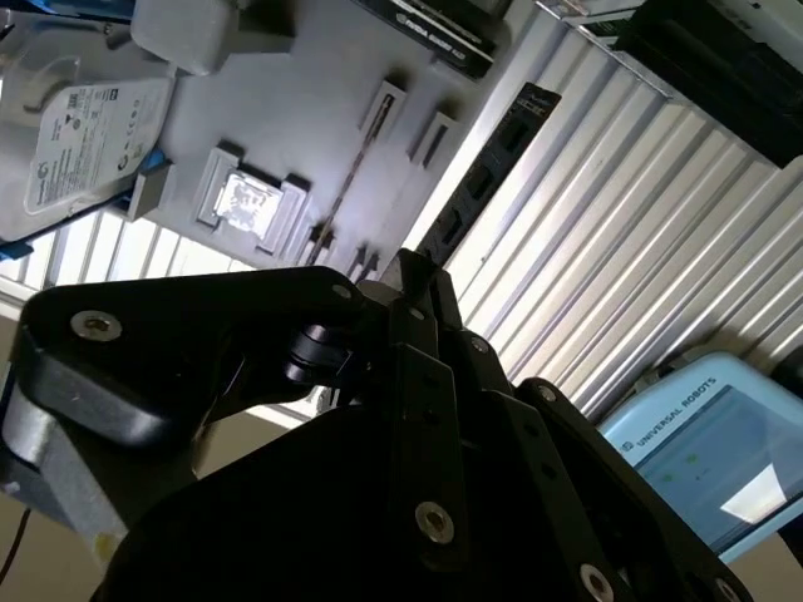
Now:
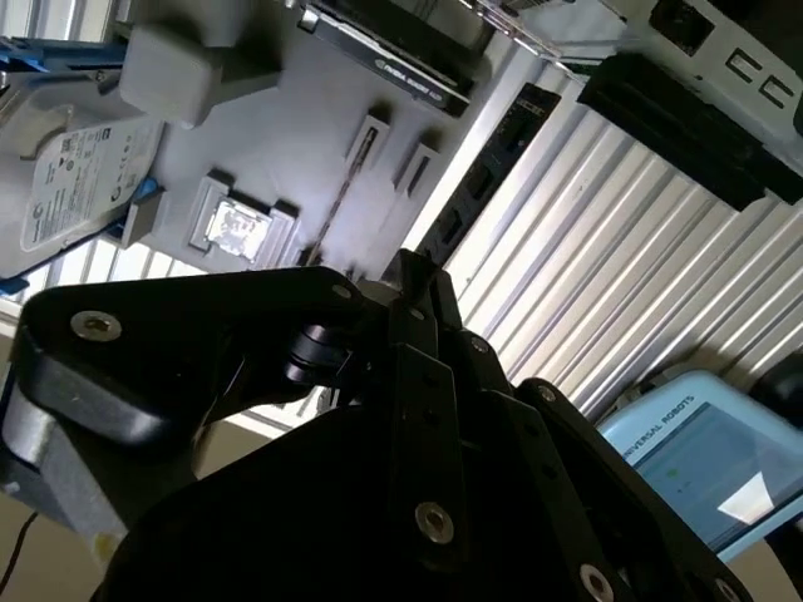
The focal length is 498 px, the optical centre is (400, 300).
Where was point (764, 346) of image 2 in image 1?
[787, 328]
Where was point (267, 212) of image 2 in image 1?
[279, 186]
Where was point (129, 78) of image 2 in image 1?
[141, 23]
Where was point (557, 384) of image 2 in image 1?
[573, 367]
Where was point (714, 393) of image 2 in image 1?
[736, 375]
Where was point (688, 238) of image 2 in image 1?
[710, 215]
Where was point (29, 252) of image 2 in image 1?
[33, 215]
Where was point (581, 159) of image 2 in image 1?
[602, 131]
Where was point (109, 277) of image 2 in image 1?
[115, 255]
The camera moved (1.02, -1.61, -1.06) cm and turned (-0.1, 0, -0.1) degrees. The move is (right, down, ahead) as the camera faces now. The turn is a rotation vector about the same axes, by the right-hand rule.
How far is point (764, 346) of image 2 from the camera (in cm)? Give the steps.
Same point in image 1: (787, 328)
Lens distortion: small
With the camera's turn undone = (787, 328) rotated by (0.1, 0, 0.1) degrees = (787, 328)
Parallax in x = 787 - 764 = 23 px
Pixels from centre = 787 - 400 = 387 px
Depth = (focal length · move right - pixels from centre · move ahead) / parallax = (498 · 1.02 - 387 · (-1.06)) / 23 = (507.96 - (-410.22)) / 23 = 918.18 / 23 = 39.9 cm
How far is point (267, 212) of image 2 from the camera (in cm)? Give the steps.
Same point in image 1: (279, 186)
Lens distortion: small
With the camera's turn undone = (279, 186) rotated by (0.1, 0, 0.1) degrees = (279, 185)
Parallax in y = 185 - 212 = -27 px
Pixels from centre = 185 - 300 = -115 px
Depth = (focal length · move down - pixels from centre · move ahead) / parallax = (498 · (-1.61) - (-115) · (-1.06)) / (-27) = (-801.78 - 121.9) / (-27) = -923.68 / (-27) = 34.2 cm
